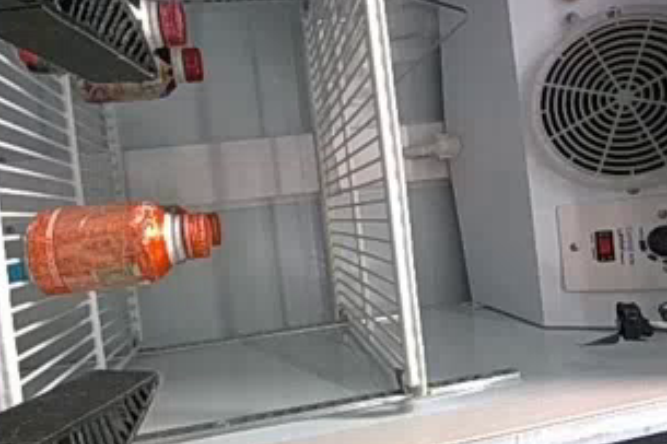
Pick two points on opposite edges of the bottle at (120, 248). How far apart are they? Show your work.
Actual size ≈ 6.1 cm
Edge pixels: (116, 206), (124, 284)
Apparent size = √((124 - 116)² + (284 - 206)²) = 78 px
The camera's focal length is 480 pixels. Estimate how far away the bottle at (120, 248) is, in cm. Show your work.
Depth = focal length · actual size / apparent size = 480 · 6.1 / 78 = 37.5 cm
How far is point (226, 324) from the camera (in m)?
0.667
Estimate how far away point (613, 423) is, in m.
0.326
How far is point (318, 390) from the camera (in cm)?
43.3
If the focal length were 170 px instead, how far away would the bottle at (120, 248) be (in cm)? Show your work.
Depth = focal length · actual size / apparent size = 170 · 6.1 / 78 = 13.3 cm
